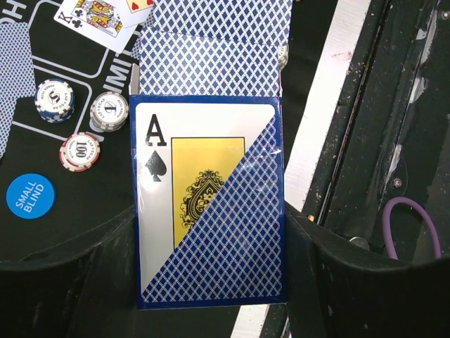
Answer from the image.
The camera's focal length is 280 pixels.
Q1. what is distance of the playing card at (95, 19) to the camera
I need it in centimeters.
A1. 32.4 cm

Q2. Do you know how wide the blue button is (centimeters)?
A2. 5.1 cm

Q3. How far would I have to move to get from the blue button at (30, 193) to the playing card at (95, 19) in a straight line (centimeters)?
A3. 21.6 cm

